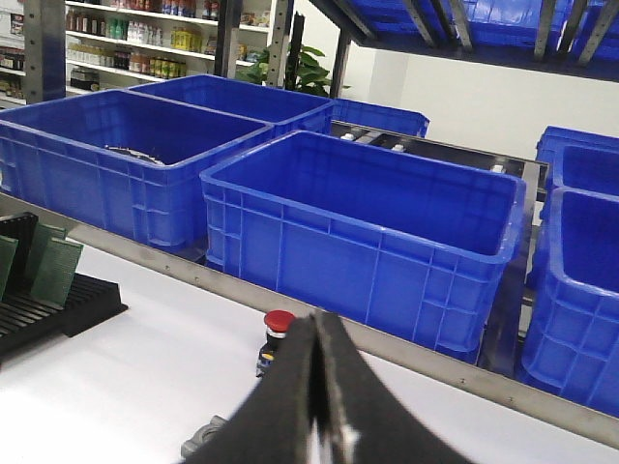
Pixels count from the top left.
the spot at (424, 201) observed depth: 85.4 centimeters
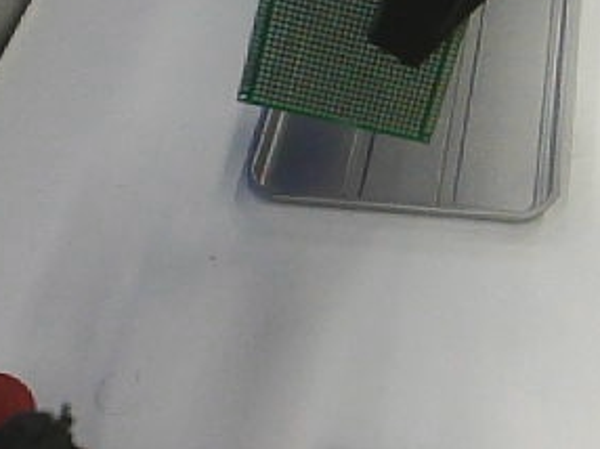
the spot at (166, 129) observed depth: 52.9 centimeters
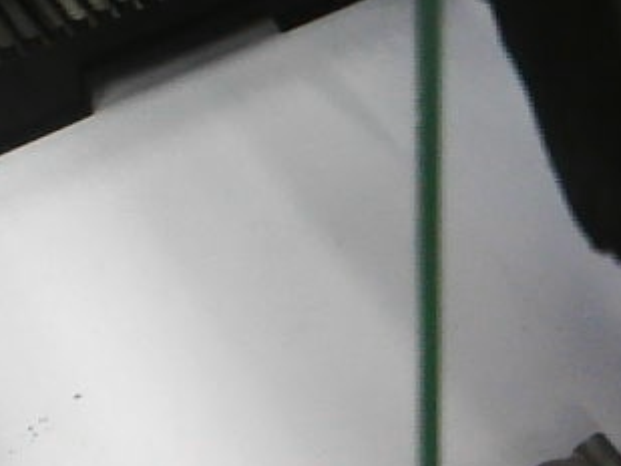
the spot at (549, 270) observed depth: 34.2 centimeters
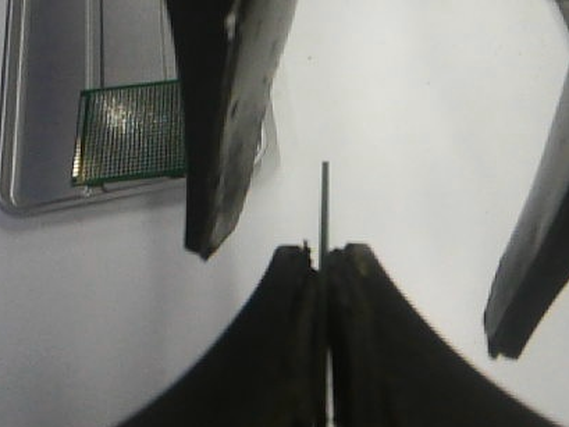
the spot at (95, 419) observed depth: 33.0 centimeters
